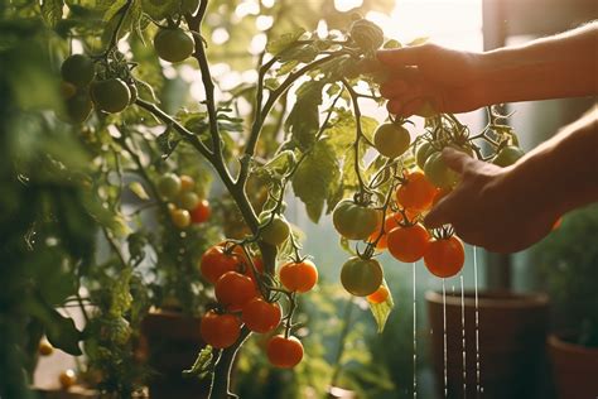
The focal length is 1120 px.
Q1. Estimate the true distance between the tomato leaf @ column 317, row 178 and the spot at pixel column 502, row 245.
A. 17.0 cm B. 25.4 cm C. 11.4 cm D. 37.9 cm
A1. B. 25.4 cm

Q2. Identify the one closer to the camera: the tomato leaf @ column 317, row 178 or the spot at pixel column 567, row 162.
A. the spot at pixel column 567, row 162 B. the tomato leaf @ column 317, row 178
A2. A. the spot at pixel column 567, row 162

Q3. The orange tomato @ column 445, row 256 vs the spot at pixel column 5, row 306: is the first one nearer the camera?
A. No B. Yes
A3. A. No

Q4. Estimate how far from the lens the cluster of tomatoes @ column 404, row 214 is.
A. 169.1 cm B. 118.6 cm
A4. B. 118.6 cm

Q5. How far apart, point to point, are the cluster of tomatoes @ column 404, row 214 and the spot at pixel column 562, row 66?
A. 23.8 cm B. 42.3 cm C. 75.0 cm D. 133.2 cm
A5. A. 23.8 cm

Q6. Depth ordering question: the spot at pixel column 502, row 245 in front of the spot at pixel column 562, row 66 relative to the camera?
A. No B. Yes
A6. B. Yes

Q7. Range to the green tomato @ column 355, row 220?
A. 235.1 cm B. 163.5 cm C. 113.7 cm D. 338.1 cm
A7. C. 113.7 cm

